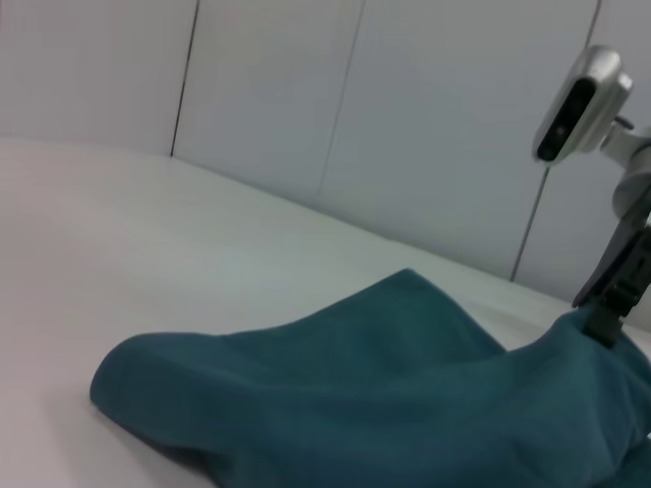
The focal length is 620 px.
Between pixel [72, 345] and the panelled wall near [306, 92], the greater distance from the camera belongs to the panelled wall near [306, 92].
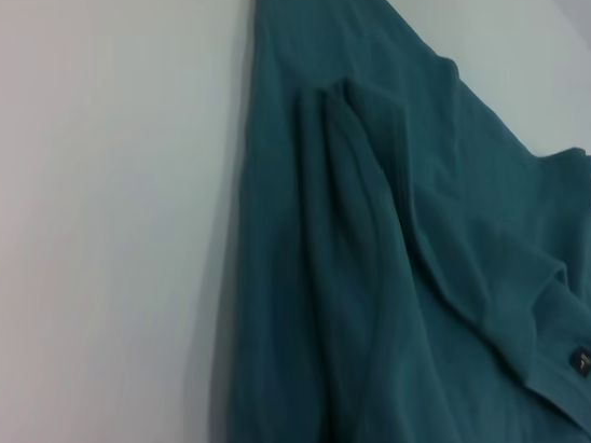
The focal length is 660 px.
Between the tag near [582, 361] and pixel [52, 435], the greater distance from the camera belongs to the tag near [582, 361].
